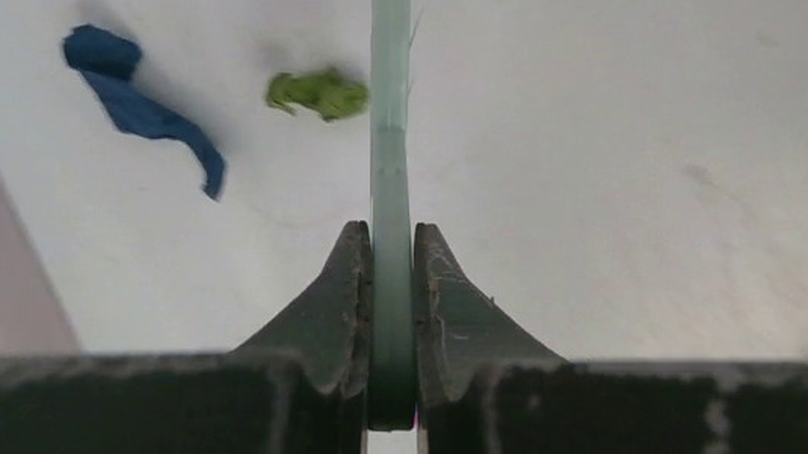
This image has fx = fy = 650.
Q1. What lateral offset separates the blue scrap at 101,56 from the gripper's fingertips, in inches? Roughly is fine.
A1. The side-to-side move that centers the gripper on the blue scrap at 101,56 is 8 in to the left.

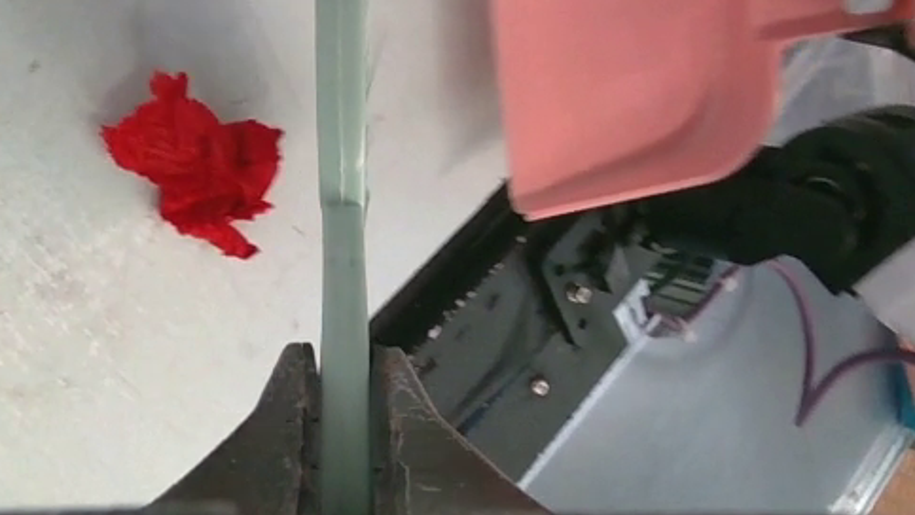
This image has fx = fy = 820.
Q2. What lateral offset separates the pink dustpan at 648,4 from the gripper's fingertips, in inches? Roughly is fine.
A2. The side-to-side move that centers the gripper on the pink dustpan at 648,4 is 5 in to the right.

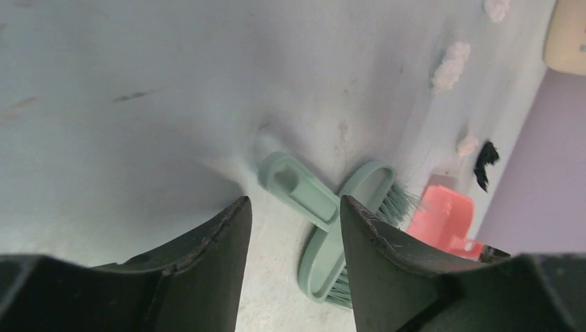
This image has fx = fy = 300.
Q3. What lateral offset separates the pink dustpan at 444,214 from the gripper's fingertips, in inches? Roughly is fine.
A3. The side-to-side move that centers the gripper on the pink dustpan at 444,214 is 8 in to the right.

